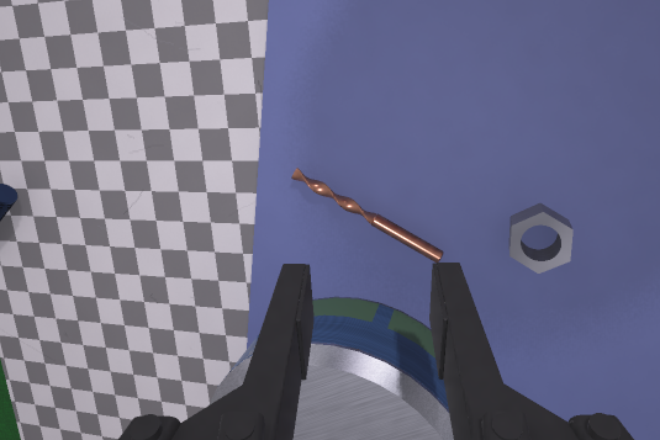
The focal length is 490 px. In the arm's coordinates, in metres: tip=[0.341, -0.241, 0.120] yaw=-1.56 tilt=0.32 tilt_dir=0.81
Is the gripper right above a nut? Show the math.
Nut: at (540, 255)
Where the gripper would land: (396, 239)
Gap right in the image ≈ 0.043 m
Gap up in the image ≈ 0.001 m
Image right, in the arm's axes = (cos(yaw), sin(yaw)) = (cos(-1.56), sin(-1.56)) = (0.011, -1.000)
Image up, in the arm's axes = (-sin(yaw), cos(yaw)) = (1.000, 0.011)
Move = gap right × image right + gap up × image up = 0.043 × (0.011, -1.000) + 0.001 × (1.000, 0.011) = (0.001, -0.043) m
Target = tip + move = (0.341, -0.241) + (0.001, -0.043) = (0.342, -0.284) m
Length of the move = √(0.001² + (-0.043)²) = 0.043 m
Lined up (within 0.02 m)? 0.043 ≥ 0.02, so no
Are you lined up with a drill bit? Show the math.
Drill bit: at (374, 218)
Where the gripper would land: (396, 239)
Gap right in the image ≈ -0.007 m
Gap up in the image ≈ 0.008 m
Image right, in the arm's axes = (cos(yaw), sin(yaw)) = (cos(-1.56), sin(-1.56)) = (0.011, -1.000)
Image up, in the arm's axes = (-sin(yaw), cos(yaw)) = (1.000, 0.011)
Move = gap right × image right + gap up × image up = -0.007 × (0.011, -1.000) + 0.008 × (1.000, 0.011) = (0.008, 0.007) m
Target = tip + move = (0.341, -0.241) + (0.008, 0.007) = (0.349, -0.234) m
Length of the move = √(0.008² + 0.007²) = 0.011 m
Lined up (within 0.02 m)? 0.011 < 0.02, so yes
